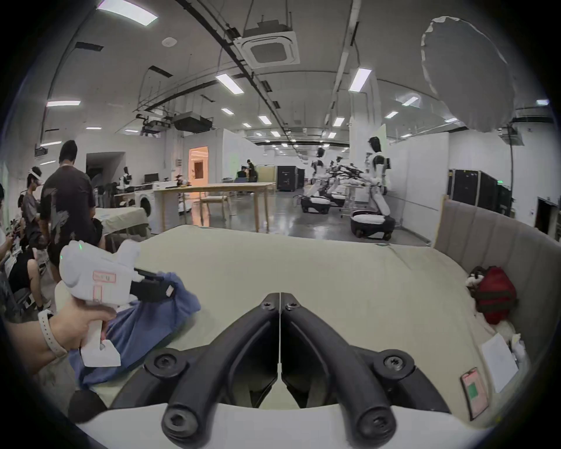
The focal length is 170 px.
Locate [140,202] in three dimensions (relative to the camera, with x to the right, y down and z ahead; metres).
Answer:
(-2.396, -0.388, 2.152)

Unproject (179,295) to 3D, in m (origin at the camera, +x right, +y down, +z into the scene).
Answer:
(-0.245, 0.172, 0.331)

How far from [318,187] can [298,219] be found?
0.984 metres

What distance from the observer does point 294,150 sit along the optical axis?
25.335 feet

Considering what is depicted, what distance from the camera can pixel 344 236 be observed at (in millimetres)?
2460

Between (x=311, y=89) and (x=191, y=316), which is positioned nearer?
(x=191, y=316)

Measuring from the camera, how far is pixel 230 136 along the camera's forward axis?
21.845ft

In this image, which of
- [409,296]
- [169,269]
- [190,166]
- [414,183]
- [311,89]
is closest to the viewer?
[409,296]

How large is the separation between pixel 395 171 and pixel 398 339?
11.869 feet

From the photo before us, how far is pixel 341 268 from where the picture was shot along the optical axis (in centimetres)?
68.8

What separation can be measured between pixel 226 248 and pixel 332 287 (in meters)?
0.583

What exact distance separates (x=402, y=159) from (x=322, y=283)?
133.15 inches

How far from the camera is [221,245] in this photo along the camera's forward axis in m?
0.911

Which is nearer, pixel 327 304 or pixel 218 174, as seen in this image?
pixel 327 304

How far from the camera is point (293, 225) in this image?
10.020 feet

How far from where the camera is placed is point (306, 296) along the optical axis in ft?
1.677

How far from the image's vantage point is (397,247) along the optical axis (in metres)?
0.887
